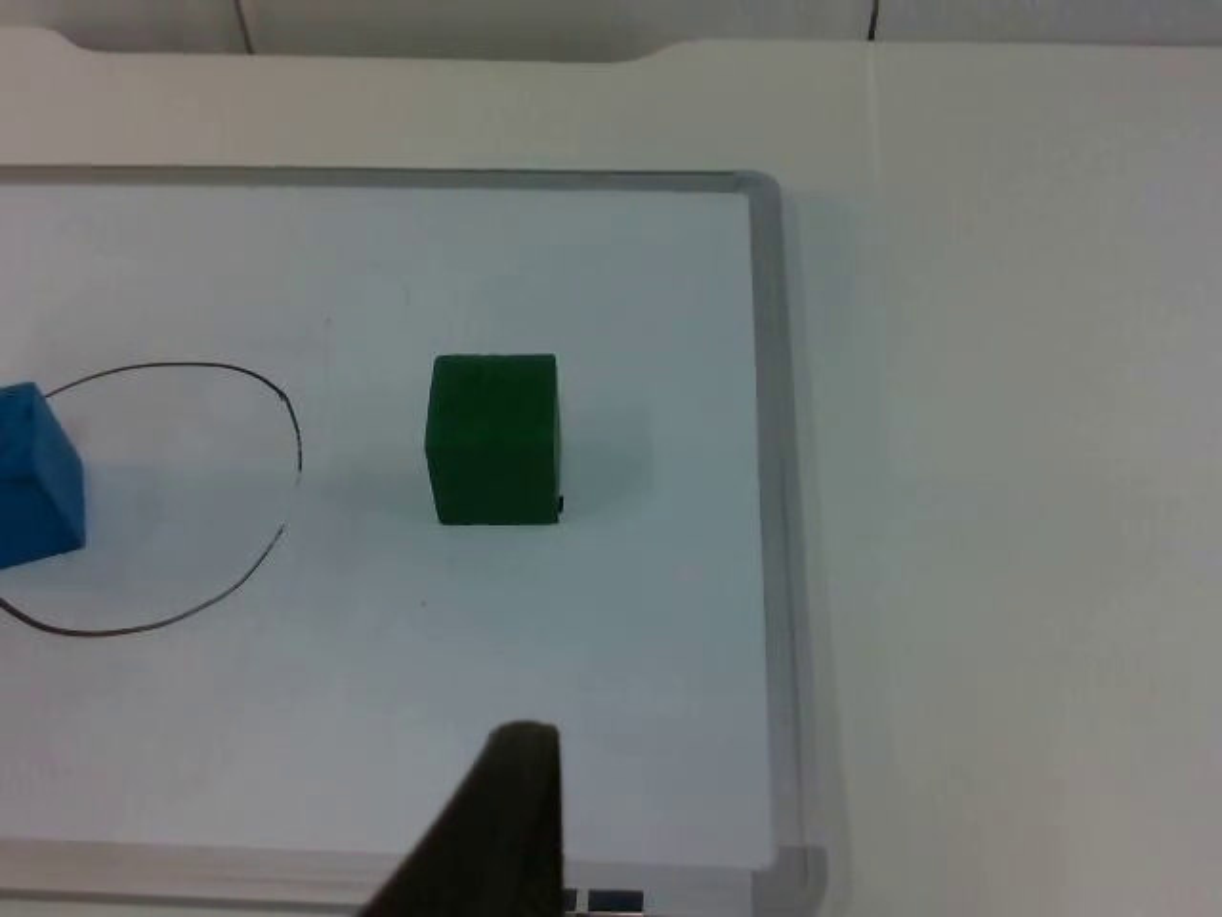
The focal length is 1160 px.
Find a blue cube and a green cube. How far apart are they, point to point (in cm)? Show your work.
Blue cube: pixel (35, 480), depth ≈ 43.0 cm
Green cube: pixel (493, 436), depth ≈ 43.1 cm
Difference in the image plane ≈ 16.8 cm
Depth difference = 43.1 − 43.0 = 0.1 cm
Total distance = √(difference in the image plane² + depth difference²) = √(16.8² + 0.1²) = 16.8 cm
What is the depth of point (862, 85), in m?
0.665
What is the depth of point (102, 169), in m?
0.630
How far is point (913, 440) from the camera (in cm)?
49.5
